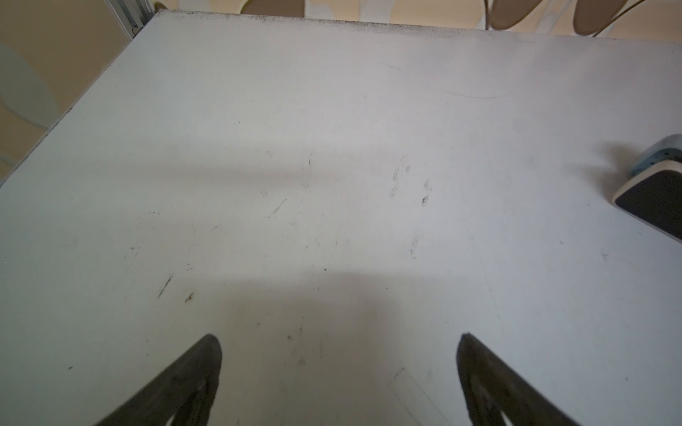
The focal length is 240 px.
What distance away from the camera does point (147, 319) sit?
0.448ft

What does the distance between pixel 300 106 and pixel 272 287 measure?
16.7 cm

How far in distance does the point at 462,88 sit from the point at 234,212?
0.26 m

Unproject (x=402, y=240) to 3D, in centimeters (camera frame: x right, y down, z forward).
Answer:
(4.4, 1.8, 16.7)

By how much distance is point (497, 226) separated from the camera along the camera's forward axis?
175mm

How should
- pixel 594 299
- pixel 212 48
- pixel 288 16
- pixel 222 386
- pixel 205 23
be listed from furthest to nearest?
pixel 288 16, pixel 205 23, pixel 212 48, pixel 594 299, pixel 222 386

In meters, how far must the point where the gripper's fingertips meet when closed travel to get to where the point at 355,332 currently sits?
0.05

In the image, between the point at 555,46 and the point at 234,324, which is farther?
the point at 555,46

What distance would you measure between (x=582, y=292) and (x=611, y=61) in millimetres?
333

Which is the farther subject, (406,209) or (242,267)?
(406,209)

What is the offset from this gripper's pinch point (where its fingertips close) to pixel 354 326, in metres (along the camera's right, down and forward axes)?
(0.009, 0.011, 0.044)

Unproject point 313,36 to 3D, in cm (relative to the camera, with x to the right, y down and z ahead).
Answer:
(-3.4, -21.4, 30.7)

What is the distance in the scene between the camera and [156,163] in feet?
0.63

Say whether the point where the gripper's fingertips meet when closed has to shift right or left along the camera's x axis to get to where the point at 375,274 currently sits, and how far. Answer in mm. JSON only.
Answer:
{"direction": "right", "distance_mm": 24}

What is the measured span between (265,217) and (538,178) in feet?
0.74

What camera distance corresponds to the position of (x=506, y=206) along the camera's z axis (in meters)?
0.18

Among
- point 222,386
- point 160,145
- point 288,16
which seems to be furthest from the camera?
point 288,16

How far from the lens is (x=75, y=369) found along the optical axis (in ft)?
0.41

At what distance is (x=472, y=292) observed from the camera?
0.494 feet

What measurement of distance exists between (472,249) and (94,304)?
0.24m

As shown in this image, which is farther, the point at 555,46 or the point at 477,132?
the point at 555,46

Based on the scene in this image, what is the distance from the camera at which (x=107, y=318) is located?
0.14m

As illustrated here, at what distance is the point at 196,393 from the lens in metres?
0.08

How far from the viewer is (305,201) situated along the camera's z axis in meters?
0.18

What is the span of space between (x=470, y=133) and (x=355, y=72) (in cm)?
13.9

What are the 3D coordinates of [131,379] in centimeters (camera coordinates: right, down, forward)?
(-10.8, 8.1, 12.3)

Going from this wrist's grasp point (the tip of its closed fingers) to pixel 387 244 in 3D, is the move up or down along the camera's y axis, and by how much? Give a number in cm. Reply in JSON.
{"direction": "up", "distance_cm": 3.0}
